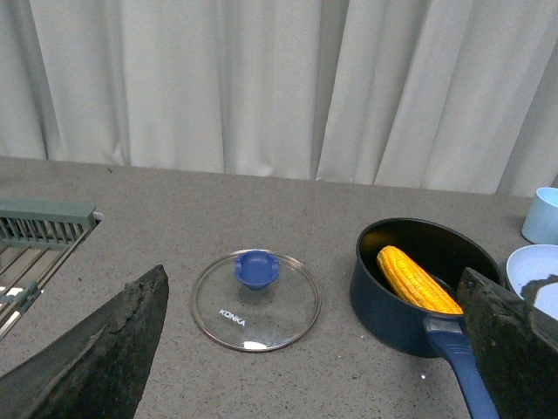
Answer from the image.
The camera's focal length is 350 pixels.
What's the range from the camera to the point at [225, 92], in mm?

664 millimeters

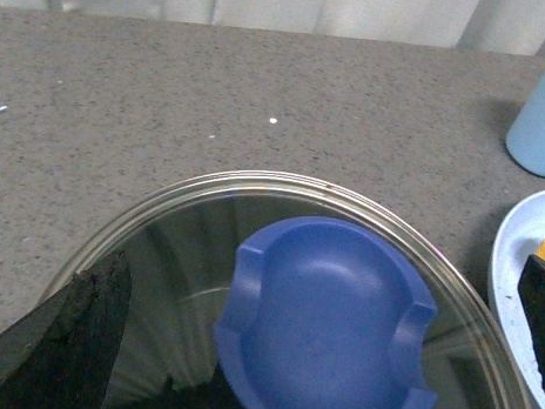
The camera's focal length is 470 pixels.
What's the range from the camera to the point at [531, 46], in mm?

516 millimeters

